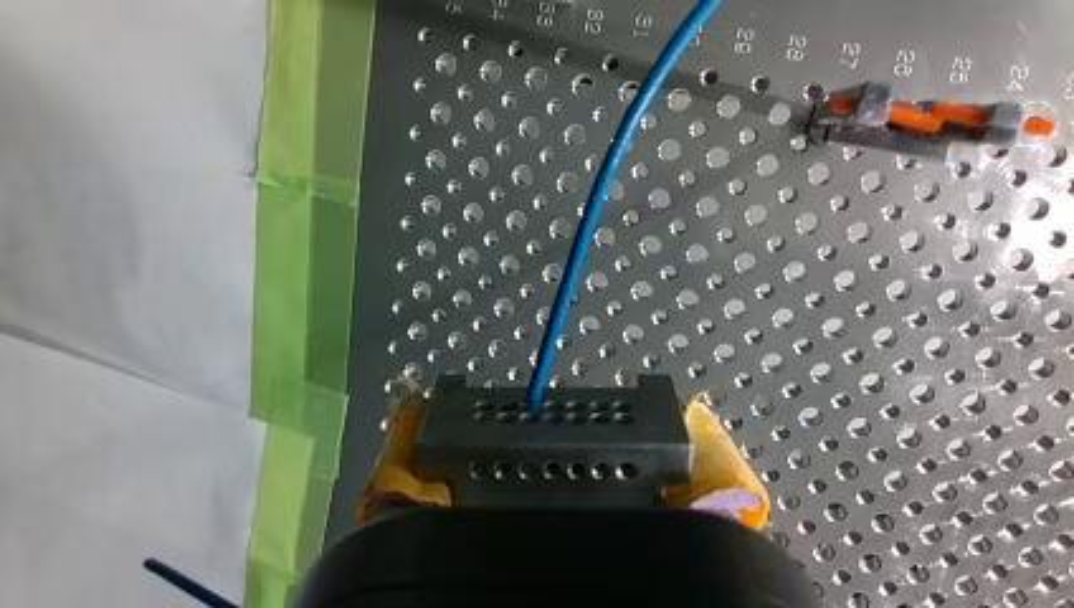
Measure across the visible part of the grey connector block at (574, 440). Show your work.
True span ≈ 4.4 cm
Edges: (416, 440), (687, 440)
Span in pixels = 687 − 416 = 271 px
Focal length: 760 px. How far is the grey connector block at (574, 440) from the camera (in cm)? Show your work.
Distance = focal length × true span ÷ span in pixels = 760 × 4.4 ÷ 271 = 12.3 cm
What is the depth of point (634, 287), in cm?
33.4
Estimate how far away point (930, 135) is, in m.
0.292
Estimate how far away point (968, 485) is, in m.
0.321
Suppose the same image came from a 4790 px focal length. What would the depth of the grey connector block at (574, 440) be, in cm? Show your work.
Distance = focal length × true span ÷ span in pixels = 4790 × 4.4 ÷ 271 = 77.8 cm
